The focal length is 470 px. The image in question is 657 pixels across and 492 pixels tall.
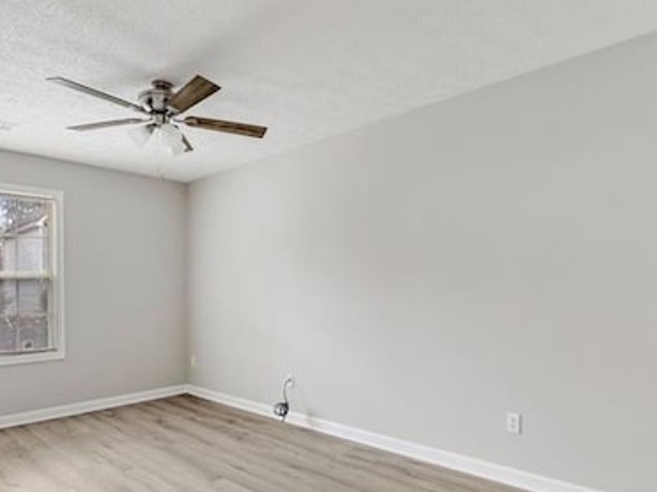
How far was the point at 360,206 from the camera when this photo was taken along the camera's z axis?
4.12 meters

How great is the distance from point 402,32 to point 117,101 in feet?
5.40

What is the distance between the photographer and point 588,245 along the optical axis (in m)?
2.93

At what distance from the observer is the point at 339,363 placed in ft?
13.6

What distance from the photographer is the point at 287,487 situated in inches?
118

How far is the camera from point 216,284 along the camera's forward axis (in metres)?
5.46

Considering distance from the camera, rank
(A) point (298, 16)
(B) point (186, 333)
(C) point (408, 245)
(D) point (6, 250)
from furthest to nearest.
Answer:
(B) point (186, 333) → (D) point (6, 250) → (C) point (408, 245) → (A) point (298, 16)

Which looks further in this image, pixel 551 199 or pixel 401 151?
pixel 401 151

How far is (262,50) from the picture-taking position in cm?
284

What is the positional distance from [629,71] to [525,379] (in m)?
1.92

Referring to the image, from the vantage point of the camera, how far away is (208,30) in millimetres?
2602

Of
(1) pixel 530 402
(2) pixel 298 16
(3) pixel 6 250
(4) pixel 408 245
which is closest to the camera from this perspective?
(2) pixel 298 16

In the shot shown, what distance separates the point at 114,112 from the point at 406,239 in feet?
8.05

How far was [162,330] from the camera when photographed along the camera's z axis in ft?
18.2

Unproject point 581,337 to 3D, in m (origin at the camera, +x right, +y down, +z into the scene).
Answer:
(1.52, 0.57, 2.90)

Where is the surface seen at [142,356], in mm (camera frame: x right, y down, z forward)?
(-2207, 1317, 5335)

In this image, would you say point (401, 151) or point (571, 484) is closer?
point (571, 484)

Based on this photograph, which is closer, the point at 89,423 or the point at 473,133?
the point at 473,133

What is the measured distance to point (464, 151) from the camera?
139 inches

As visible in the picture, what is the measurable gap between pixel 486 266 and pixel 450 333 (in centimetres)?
55

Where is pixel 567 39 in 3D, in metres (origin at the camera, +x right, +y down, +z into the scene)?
(1.33, -1.14, 2.85)

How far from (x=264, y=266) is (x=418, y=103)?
223 centimetres

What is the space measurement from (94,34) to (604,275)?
3170mm
